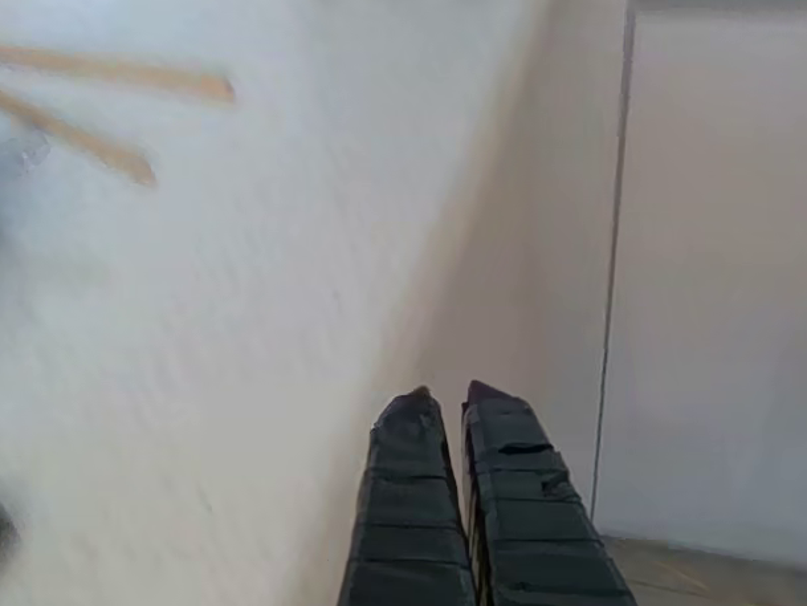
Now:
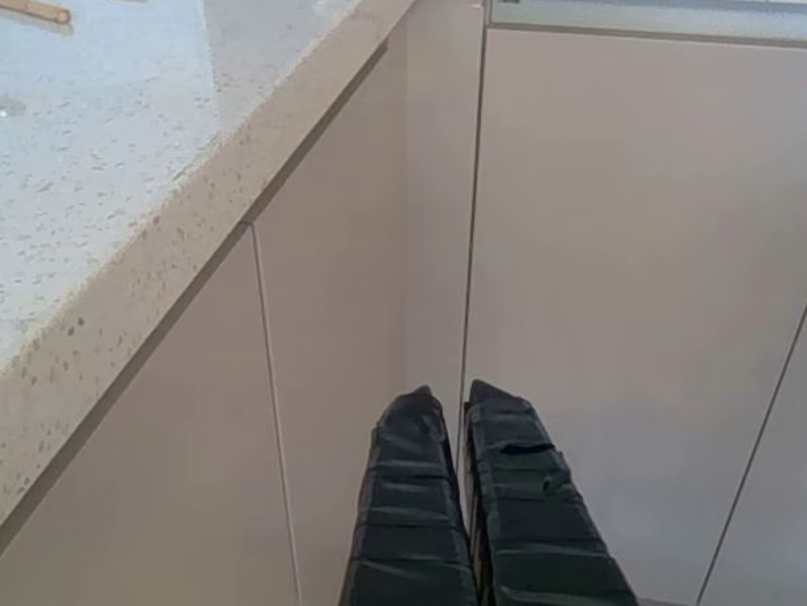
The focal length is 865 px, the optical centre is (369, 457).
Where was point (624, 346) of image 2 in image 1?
[791, 335]
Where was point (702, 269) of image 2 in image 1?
out of view
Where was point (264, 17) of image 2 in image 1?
[366, 162]
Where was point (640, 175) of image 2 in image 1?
out of view
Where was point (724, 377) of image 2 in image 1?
out of view
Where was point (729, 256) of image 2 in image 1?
out of view
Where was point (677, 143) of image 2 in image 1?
out of view
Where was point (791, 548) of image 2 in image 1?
out of view
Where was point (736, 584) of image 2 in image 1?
out of view
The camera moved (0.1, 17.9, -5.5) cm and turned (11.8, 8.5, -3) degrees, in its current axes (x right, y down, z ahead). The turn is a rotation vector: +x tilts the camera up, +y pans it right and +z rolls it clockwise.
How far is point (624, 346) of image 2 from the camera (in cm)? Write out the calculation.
Same point in image 1: (791, 335)
Lens distortion: small
Without the rotation = (791, 335) rotated by (-11.8, -8.5, 3) degrees = (641, 534)
Disparity in y = 534 - 346 = 188 px
Pixels from centre = 534 - 457 = 77 px
Depth = (focal length * move down - pixels from centre * move ahead) / disparity = (865 * 17.9 - 77 * (-5.5)) / 188 = (15483.5 - (-423.5)) / 188 = 15907 / 188 = 84.6 cm
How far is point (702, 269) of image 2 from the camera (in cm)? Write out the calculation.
Same point in image 1: out of view, so can't triangulate
Depth by eye: about 77.9 cm
